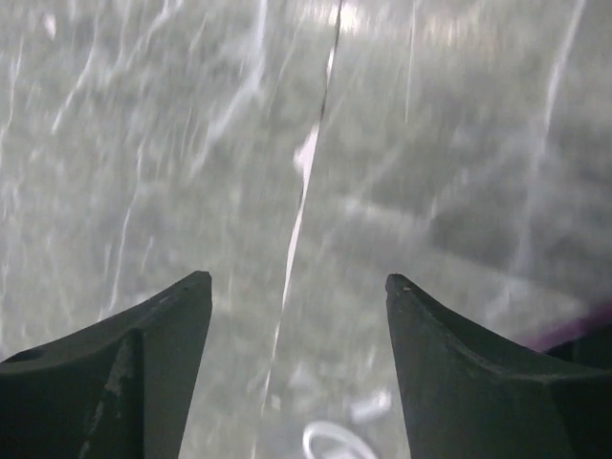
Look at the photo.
Measured from the camera, the surface at <555, 276> is 5.7 inches away.
Measured from the camera, the surface at <49, 264> is 14.2 inches away.
Seen from the camera, the surface at <390, 111> lies at a depth of 6.0 inches.
The surface at <151, 326> and the surface at <49, 264> are 12.8 inches apart.
The estimated depth of the surface at <382, 312> from the camera is 7.5 inches.
